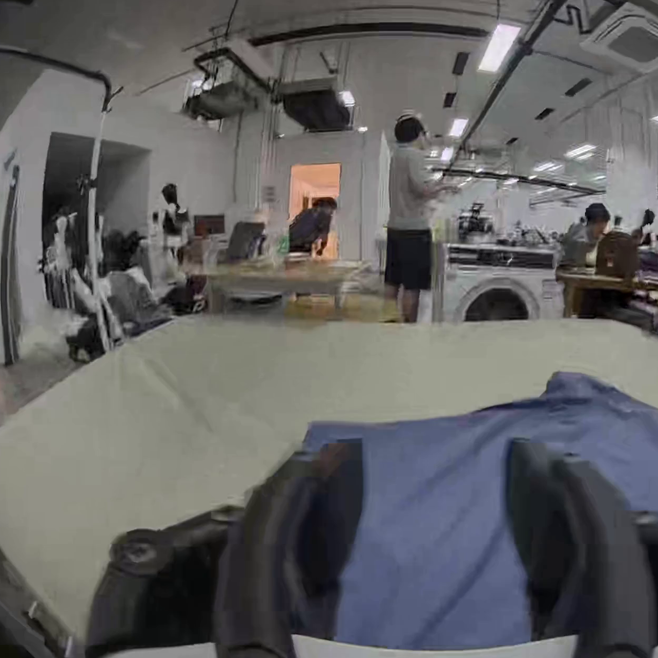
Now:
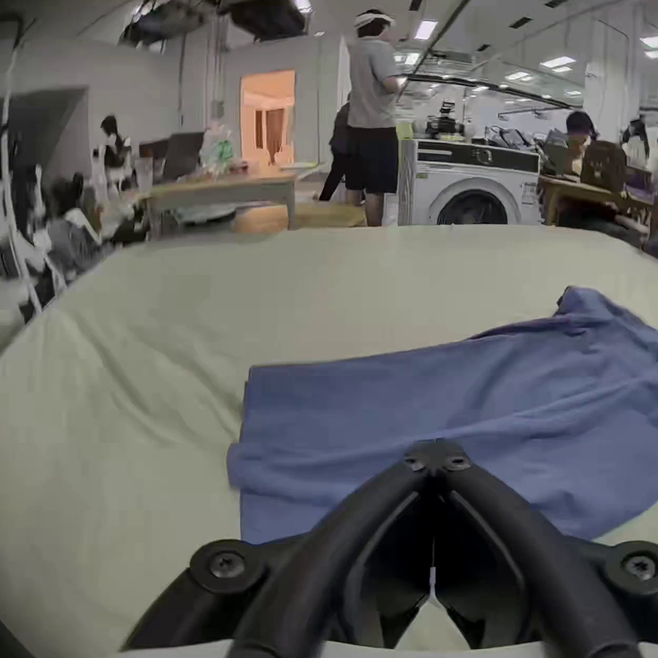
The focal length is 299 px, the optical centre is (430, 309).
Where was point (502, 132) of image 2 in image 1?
[524, 233]
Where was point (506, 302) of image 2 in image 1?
[508, 387]
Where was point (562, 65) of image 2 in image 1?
[585, 152]
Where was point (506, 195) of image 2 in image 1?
[526, 292]
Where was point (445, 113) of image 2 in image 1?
[476, 213]
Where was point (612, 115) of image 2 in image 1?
[634, 196]
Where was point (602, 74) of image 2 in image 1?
[621, 157]
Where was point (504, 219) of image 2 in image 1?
[525, 314]
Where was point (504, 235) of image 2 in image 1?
[519, 329]
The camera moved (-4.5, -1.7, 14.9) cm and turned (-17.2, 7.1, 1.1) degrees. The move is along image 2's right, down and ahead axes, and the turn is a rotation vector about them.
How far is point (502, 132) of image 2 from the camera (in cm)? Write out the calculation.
In image 1: (524, 233)
Lens distortion: too large to triangulate
Estimated depth ≈ 145.3 cm
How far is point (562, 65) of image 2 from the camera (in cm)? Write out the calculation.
In image 1: (585, 152)
Lens distortion: too large to triangulate
Estimated depth ≈ 541.1 cm
